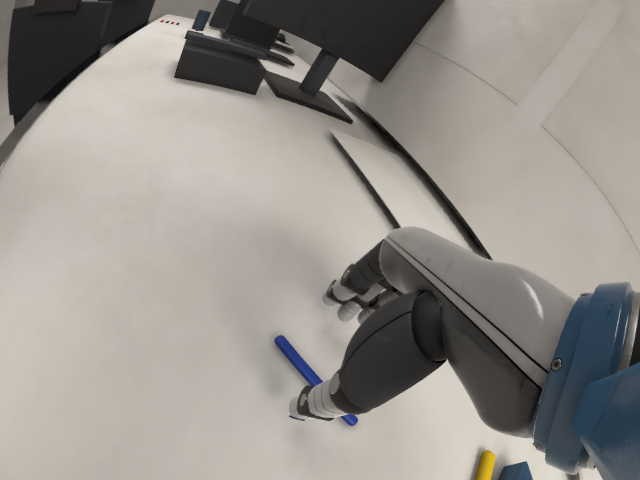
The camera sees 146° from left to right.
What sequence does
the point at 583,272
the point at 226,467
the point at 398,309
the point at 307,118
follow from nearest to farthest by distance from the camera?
the point at 398,309
the point at 226,467
the point at 583,272
the point at 307,118

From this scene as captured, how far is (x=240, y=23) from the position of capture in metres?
1.118

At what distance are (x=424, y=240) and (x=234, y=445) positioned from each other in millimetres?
220

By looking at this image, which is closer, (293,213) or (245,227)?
(245,227)

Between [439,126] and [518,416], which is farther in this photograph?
[439,126]

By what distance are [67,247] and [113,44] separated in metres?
0.917

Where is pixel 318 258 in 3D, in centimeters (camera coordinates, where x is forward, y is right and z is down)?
(36.2, -0.2, 2.7)

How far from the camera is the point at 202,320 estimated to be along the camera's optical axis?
219 millimetres

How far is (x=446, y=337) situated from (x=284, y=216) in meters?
0.327

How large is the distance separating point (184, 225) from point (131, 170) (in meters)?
0.128

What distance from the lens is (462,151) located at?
70.1 cm

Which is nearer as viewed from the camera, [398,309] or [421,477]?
[398,309]

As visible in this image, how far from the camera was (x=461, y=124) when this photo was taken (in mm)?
692

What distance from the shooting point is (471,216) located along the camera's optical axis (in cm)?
69.0

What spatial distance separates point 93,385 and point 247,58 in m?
0.864

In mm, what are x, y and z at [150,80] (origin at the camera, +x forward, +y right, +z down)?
(447, -432, -407)

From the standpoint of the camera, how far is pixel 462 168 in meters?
0.706

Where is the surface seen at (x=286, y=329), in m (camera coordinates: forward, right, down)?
(0.263, -0.037, 0.098)

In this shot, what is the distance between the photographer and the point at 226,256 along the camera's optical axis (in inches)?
11.11

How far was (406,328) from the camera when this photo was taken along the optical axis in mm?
93

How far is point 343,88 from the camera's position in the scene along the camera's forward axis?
1136 mm

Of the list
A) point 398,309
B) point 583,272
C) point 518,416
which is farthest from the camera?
point 583,272

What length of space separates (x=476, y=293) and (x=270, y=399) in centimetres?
21.0
